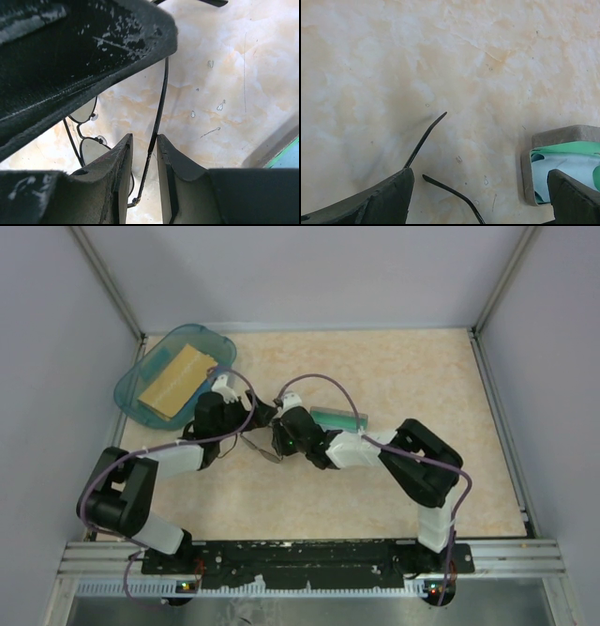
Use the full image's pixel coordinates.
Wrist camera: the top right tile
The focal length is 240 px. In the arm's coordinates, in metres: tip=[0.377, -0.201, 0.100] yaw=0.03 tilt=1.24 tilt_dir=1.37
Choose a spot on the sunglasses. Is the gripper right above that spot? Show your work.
Sunglasses: at (479, 217)
Going straight down, the gripper lands at: (431, 188)
Gap right in the picture ≈ 0.053 m
Gap up in the picture ≈ -0.025 m
Picture right, in the arm's axes = (cos(yaw), sin(yaw)) = (cos(0.03), sin(0.03)) = (1.000, 0.030)
Picture up, in the arm's axes = (-sin(yaw), cos(yaw)) = (-0.030, 1.000)
Move = gap right × picture right + gap up × picture up = 0.053 × (1.000, 0.030) + (-0.025) × (-0.030, 1.000) = (0.054, -0.023) m
New position = tip + move = (0.377, -0.201) + (0.054, -0.023) = (0.431, -0.224) m
Length of the move = √(0.054² + (-0.023)²) = 0.059 m
Lined up (within 0.02 m)? 0.059 ≥ 0.02, so no
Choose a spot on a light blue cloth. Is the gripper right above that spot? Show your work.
Light blue cloth: at (567, 164)
Going straight down, the gripper lands at: (431, 188)
Gap right in the picture ≈ 0.179 m
Gap up in the picture ≈ 0.041 m
Picture right, in the arm's axes = (cos(yaw), sin(yaw)) = (cos(0.03), sin(0.03)) = (1.000, 0.030)
Picture up, in the arm's axes = (-sin(yaw), cos(yaw)) = (-0.030, 1.000)
Move = gap right × picture right + gap up × picture up = 0.179 × (1.000, 0.030) + 0.041 × (-0.030, 1.000) = (0.178, 0.046) m
New position = tip + move = (0.377, -0.201) + (0.178, 0.046) = (0.555, -0.155) m
Length of the move = √(0.178² + 0.046²) = 0.184 m
Lined up (within 0.02 m)? 0.184 ≥ 0.02, so no
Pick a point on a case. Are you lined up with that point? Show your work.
Case: at (585, 138)
Going straight down, the gripper lands at: (431, 188)
Gap right in the picture ≈ 0.120 m
Gap up in the picture ≈ 0.047 m
Picture right, in the arm's axes = (cos(yaw), sin(yaw)) = (cos(0.03), sin(0.03)) = (1.000, 0.030)
Picture up, in the arm's axes = (-sin(yaw), cos(yaw)) = (-0.030, 1.000)
Move = gap right × picture right + gap up × picture up = 0.120 × (1.000, 0.030) + 0.047 × (-0.030, 1.000) = (0.119, 0.051) m
New position = tip + move = (0.377, -0.201) + (0.119, 0.051) = (0.496, -0.150) m
Length of the move = √(0.119² + 0.051²) = 0.129 m
Lined up (within 0.02 m)? 0.129 ≥ 0.02, so no
